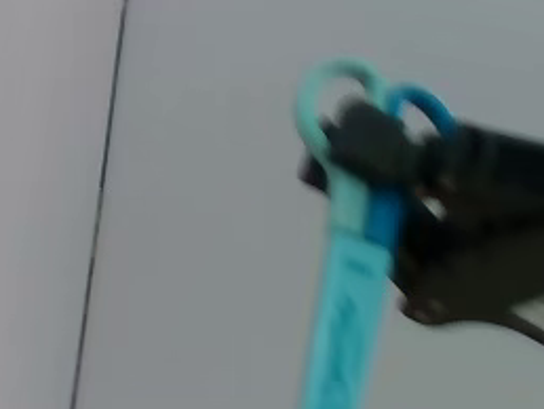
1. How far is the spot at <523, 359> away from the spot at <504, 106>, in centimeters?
14cm.
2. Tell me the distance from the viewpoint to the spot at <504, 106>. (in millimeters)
728mm.
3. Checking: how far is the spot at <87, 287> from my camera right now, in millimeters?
808mm.
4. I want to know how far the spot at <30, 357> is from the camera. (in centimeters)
76cm.
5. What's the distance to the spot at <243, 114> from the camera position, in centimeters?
77cm.
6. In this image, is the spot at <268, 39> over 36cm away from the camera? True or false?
True.
